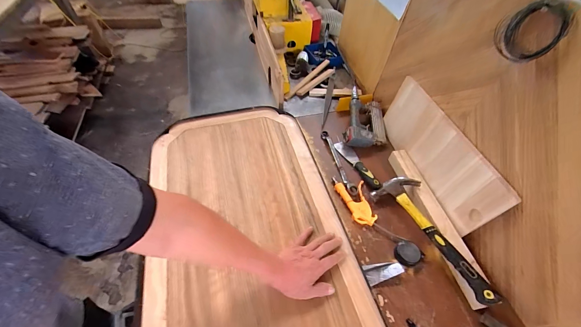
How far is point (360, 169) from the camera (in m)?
0.757
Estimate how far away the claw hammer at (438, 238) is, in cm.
62.7
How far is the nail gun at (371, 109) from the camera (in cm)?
85.9
